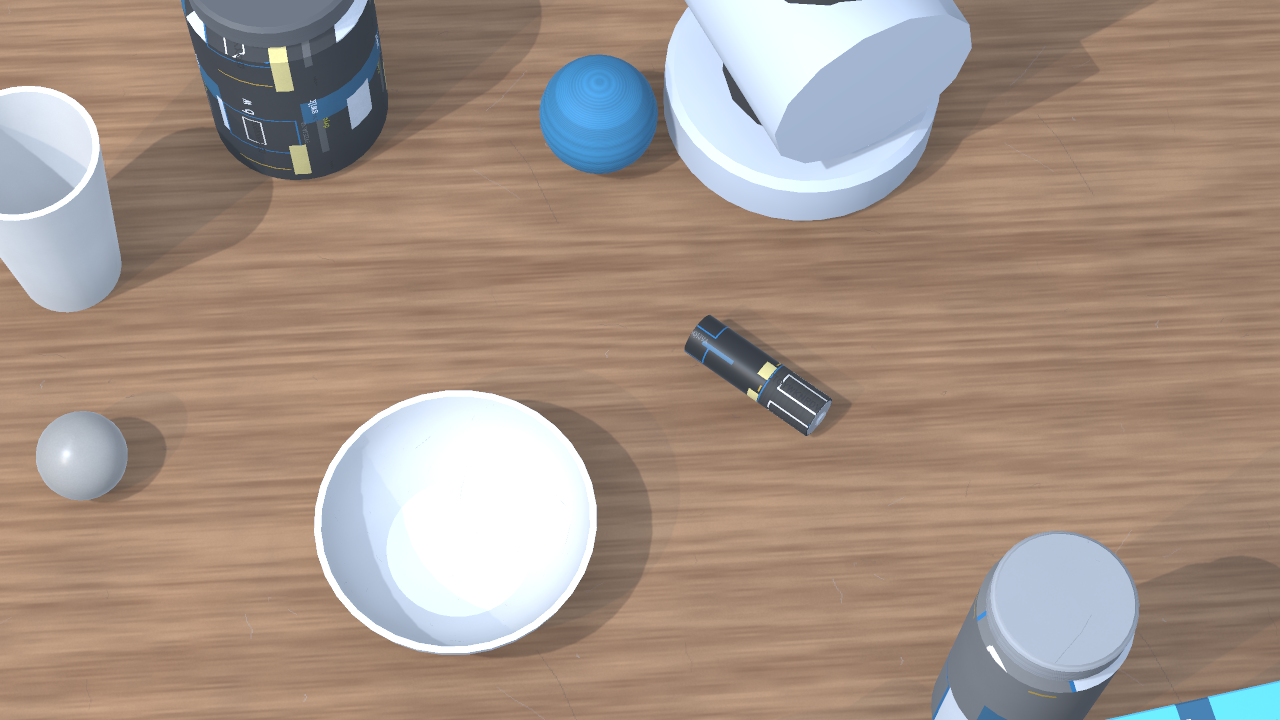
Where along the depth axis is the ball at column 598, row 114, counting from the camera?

The camera is 104.4 centimetres from the ball at column 598, row 114.

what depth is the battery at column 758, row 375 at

I'd estimate 102.4 centimetres.

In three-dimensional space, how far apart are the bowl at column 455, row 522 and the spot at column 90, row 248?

I'd say 20.5 centimetres.

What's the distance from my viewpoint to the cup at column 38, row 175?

The depth is 103.0 centimetres.

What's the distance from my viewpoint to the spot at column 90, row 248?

100.5 centimetres or so.

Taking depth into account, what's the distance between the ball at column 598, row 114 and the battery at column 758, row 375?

Estimated: 14.3 centimetres.

